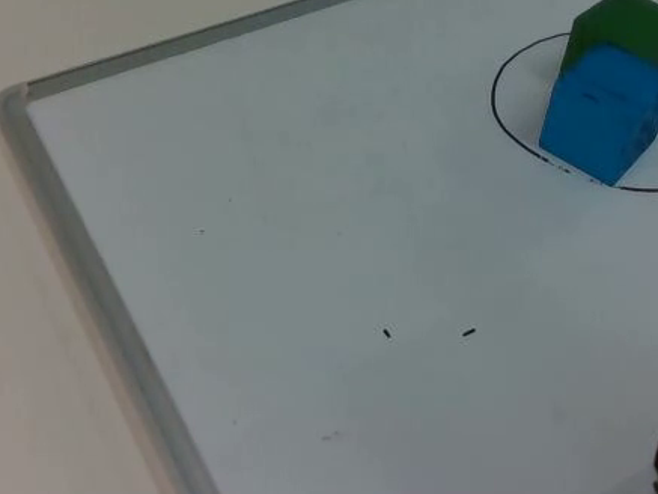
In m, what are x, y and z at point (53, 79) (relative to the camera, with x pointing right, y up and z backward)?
(-0.168, 0.103, -0.572)

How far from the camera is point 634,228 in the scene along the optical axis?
1.636ft

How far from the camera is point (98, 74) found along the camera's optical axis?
1.892ft

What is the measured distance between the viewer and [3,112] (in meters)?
0.554

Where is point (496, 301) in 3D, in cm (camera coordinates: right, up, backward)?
(8.5, -2.8, -46.6)

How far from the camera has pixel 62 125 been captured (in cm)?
54.7

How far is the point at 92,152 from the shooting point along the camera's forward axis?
533mm

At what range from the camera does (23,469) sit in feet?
1.338

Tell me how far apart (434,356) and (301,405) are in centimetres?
6.9

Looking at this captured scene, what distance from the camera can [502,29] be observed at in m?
0.609

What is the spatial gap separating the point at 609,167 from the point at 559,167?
2.8 cm

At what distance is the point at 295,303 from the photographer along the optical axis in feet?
1.523

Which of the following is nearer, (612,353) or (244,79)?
(612,353)

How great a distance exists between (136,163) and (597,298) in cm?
26.3

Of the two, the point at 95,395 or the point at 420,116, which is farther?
the point at 420,116

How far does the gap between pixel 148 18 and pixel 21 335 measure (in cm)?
25.4
